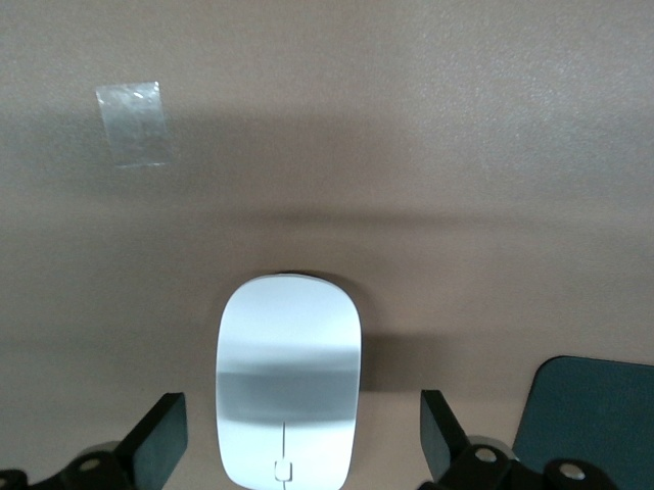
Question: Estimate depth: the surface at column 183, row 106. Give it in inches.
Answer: 6

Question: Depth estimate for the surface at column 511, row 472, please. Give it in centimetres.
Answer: 10

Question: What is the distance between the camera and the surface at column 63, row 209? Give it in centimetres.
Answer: 16

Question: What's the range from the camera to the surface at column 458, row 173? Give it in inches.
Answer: 6

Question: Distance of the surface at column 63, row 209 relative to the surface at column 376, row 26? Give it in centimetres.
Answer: 14

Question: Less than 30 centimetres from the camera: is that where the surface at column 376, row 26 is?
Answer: Yes

